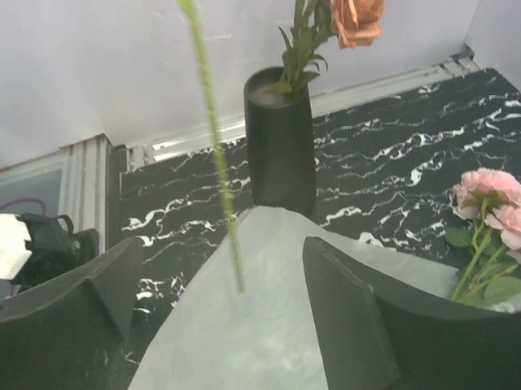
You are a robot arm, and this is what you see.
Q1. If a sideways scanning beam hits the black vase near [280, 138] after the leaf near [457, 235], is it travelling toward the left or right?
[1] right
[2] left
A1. [2] left

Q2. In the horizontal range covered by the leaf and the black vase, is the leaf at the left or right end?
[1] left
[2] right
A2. [2] right

